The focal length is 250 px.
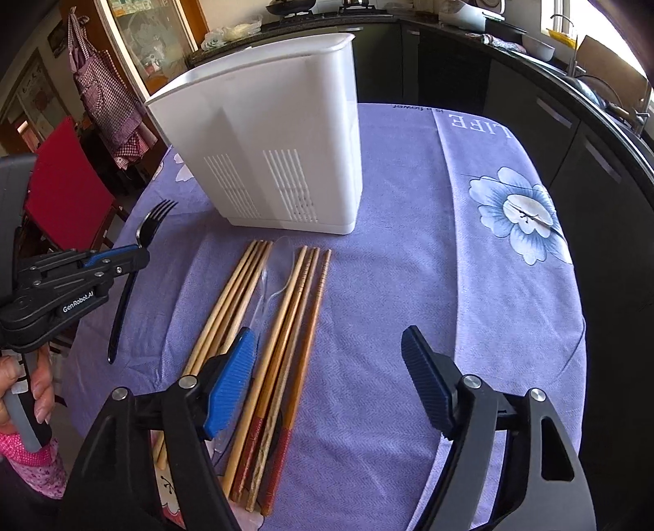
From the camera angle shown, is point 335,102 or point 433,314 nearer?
point 335,102

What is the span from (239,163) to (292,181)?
41 millimetres

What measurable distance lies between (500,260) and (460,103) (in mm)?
971

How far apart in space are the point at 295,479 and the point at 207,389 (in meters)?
0.12

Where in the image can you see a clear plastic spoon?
(274, 270)

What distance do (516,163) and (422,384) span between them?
0.33 meters

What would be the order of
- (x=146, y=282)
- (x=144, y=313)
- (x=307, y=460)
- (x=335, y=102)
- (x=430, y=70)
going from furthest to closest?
(x=430, y=70) > (x=146, y=282) > (x=144, y=313) > (x=307, y=460) > (x=335, y=102)

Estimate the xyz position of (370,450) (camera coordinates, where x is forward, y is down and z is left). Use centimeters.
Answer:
(13.5, 12.1, -3.1)

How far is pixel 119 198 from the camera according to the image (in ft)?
5.67

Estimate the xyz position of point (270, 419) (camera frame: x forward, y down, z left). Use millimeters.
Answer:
(153, 107, 39)

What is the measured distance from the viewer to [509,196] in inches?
8.56

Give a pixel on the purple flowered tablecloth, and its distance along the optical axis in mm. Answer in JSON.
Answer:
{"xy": [470, 253], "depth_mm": 193}

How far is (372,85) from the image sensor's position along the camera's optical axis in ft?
4.25

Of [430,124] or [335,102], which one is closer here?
[335,102]

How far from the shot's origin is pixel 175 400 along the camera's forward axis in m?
0.06

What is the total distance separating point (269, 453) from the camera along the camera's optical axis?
0.14 meters

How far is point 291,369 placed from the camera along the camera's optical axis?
0.564 feet

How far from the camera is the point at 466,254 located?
0.636ft

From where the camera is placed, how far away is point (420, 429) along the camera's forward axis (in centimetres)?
13.7

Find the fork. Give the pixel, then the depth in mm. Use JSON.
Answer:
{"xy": [141, 233], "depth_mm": 181}
